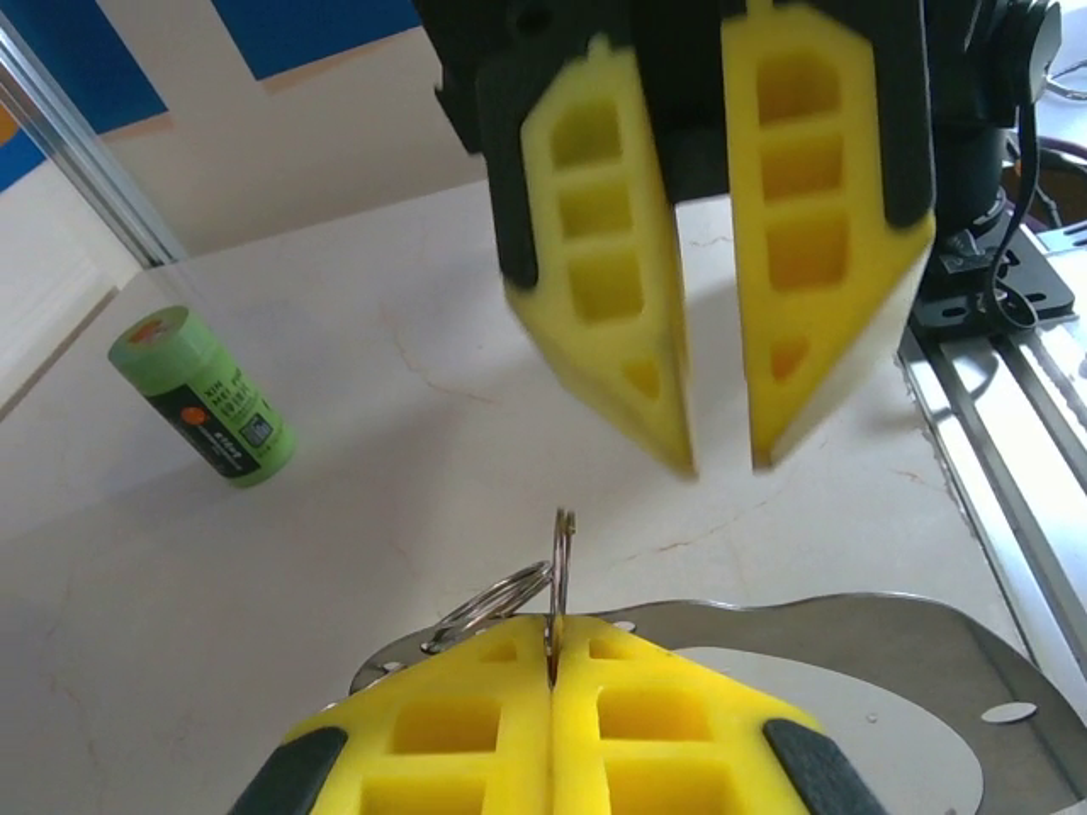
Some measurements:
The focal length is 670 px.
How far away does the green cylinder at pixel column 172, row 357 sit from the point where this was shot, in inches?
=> 13.9
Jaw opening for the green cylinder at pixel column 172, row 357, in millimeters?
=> 49
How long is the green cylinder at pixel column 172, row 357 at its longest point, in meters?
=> 0.113
